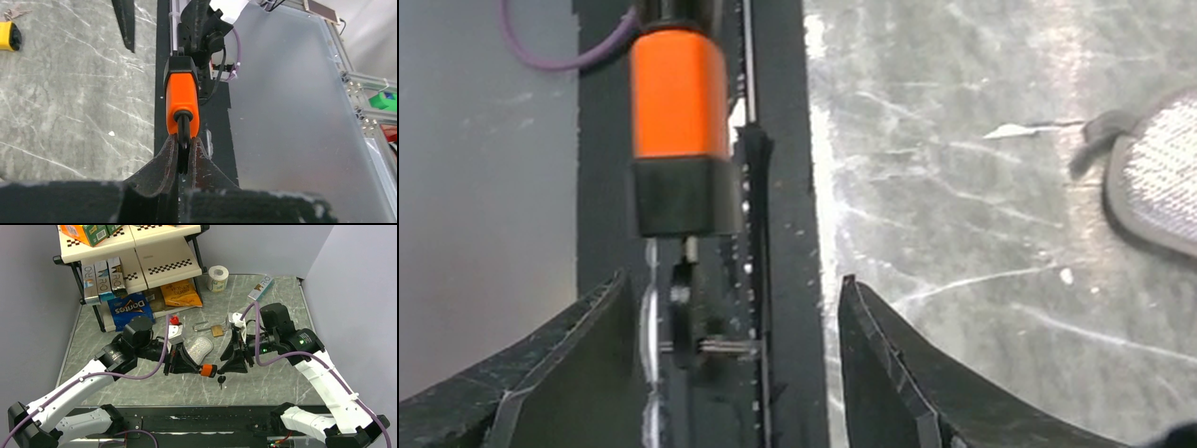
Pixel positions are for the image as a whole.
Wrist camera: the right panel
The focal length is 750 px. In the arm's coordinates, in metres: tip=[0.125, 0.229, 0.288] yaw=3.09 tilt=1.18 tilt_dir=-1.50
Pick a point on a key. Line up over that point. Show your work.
Key: pixel (685, 310)
Spot straight below the gripper: (897, 379)
Offset right in the image ≈ -0.012 m
Offset up in the image ≈ -0.001 m
Image right, in the arm's axes = (cos(yaw), sin(yaw)) = (cos(3.09), sin(3.09)) = (-0.999, 0.052)
Image up, in the arm's axes = (-sin(yaw), cos(yaw)) = (-0.052, -0.999)
Move = offset right · image right + offset up · image up = -0.012 · (-0.999, 0.052) + (-0.001) · (-0.052, -0.999) = (0.012, 0.000) m
Goal = tip + move = (0.125, 0.229) + (0.012, 0.000) = (0.137, 0.229) m
Distance to move = √(0.012² + 0.000²) = 0.012 m
Lined up before moving (within 0.02 m)? 0.012 < 0.02, so yes
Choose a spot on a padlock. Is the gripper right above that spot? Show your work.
Padlock: pixel (677, 127)
Spot straight below the gripper: (897, 379)
Offset right in the image ≈ -0.008 m
Offset up in the image ≈ 0.033 m
Image right, in the arm's axes = (cos(yaw), sin(yaw)) = (cos(3.09), sin(3.09)) = (-0.999, 0.052)
Image up, in the arm's axes = (-sin(yaw), cos(yaw)) = (-0.052, -0.999)
Move = offset right · image right + offset up · image up = -0.008 · (-0.999, 0.052) + 0.033 · (-0.052, -0.999) = (0.006, -0.033) m
Goal = tip + move = (0.125, 0.229) + (0.006, -0.033) = (0.131, 0.196) m
Distance to move = √(0.006² + (-0.033)²) = 0.034 m
Lined up (within 0.02 m)? 0.034 ≥ 0.02, so no
